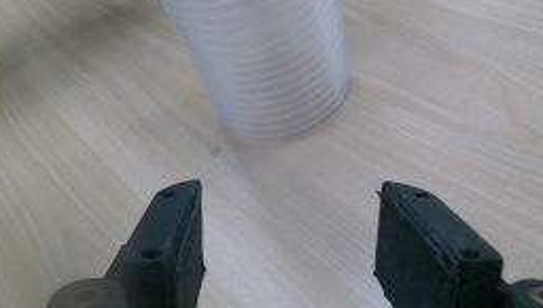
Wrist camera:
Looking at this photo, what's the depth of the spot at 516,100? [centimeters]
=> around 20.1 centimetres
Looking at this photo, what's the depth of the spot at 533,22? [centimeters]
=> around 22.9 centimetres
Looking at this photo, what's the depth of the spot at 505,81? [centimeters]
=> around 20.9 centimetres
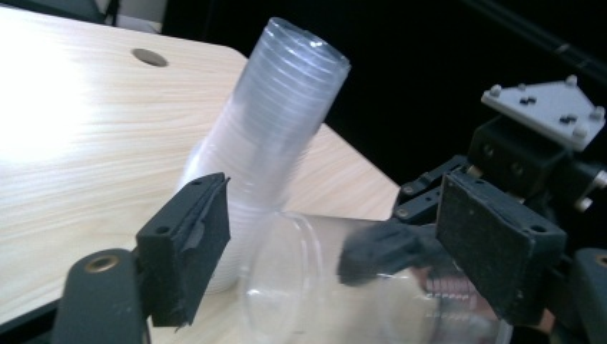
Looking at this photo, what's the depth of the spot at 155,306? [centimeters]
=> around 6.8 centimetres
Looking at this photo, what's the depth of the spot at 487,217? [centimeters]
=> around 8.1 centimetres
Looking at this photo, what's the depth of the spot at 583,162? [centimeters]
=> around 16.0 centimetres
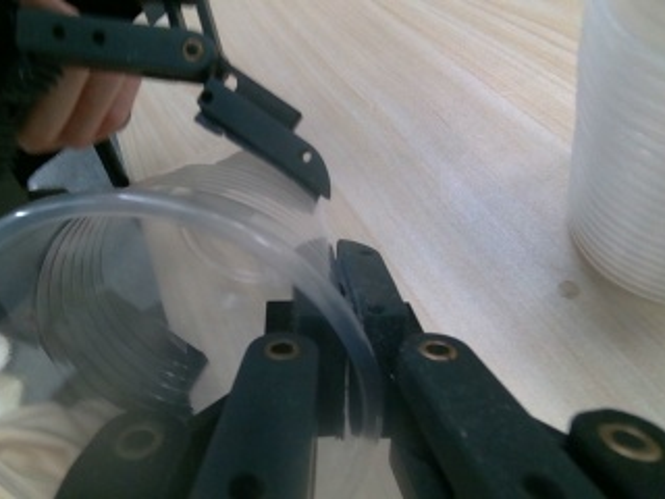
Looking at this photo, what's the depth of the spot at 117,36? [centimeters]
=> around 10.2 centimetres
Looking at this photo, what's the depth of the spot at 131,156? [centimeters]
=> around 30.4 centimetres
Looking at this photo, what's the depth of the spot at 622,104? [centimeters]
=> around 10.1 centimetres
